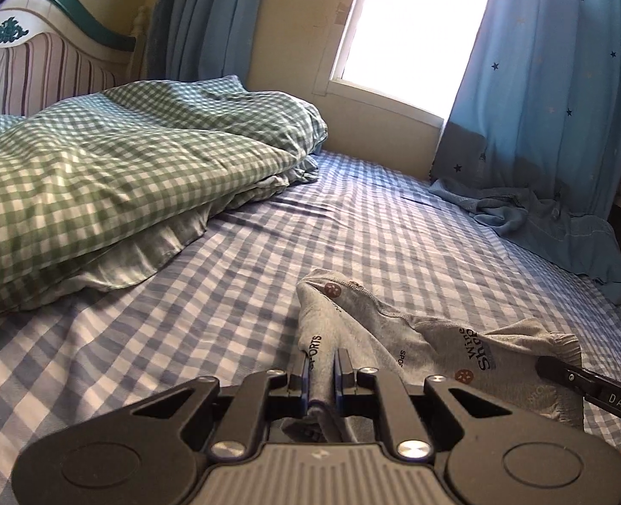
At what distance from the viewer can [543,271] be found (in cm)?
72.7

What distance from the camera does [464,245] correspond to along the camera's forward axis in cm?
69.8

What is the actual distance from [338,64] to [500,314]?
1104 mm

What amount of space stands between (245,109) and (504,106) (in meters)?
1.041

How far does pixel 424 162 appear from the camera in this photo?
3.923 ft

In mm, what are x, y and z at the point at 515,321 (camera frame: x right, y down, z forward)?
(349, 110, 447)

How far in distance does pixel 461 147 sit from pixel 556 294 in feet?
2.496

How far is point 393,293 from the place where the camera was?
43.2 cm

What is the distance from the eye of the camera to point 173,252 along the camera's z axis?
0.372 m

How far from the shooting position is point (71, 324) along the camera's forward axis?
0.230 m

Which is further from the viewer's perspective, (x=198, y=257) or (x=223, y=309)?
(x=198, y=257)

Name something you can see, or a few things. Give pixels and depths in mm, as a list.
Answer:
- green checked duvet (105, 189): 289 mm
- blue checked bed (190, 326): 289 mm

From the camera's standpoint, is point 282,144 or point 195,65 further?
point 195,65

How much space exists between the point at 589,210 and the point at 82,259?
1713 millimetres

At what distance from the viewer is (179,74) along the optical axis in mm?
985

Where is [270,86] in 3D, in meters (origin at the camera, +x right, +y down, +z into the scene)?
(-0.162, -0.667, 1.139)

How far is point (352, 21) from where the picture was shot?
102.3 cm

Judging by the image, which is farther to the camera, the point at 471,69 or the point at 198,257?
the point at 471,69
